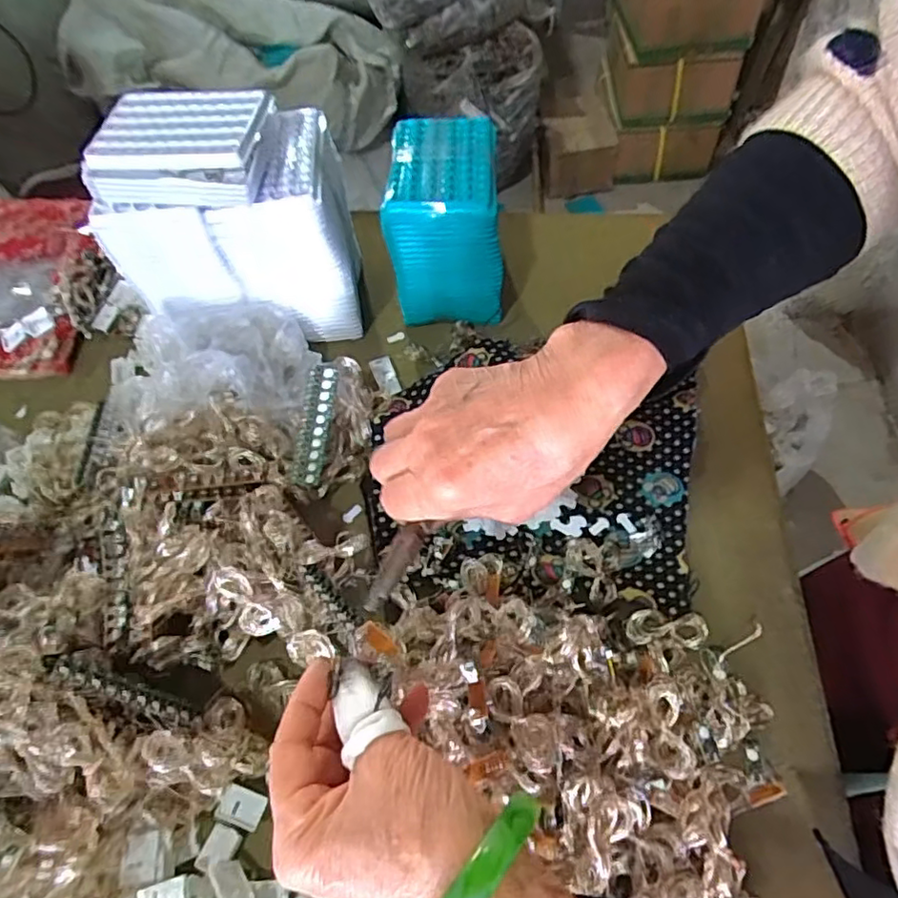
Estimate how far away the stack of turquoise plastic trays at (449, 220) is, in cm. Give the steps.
Edges: (435, 118), (446, 322)
Physical size ≈ 19.1 cm
Apparent size = sqrt((446 - 435)^2 + (322 - 118)^2) = 204 px
Focal length ≈ 620 px
Depth = focal length * physical size / apparent size = 620 * 19.1 / 204 = 58.0 cm
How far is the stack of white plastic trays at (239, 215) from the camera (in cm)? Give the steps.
Edges: (88, 219), (352, 221)
Physical size ≈ 23.1 cm
Apparent size = sqrt((352 - 88)^2 + (221 - 219)^2) = 264 px
Depth = focal length * physical size / apparent size = 620 * 23.1 / 264 = 54.2 cm
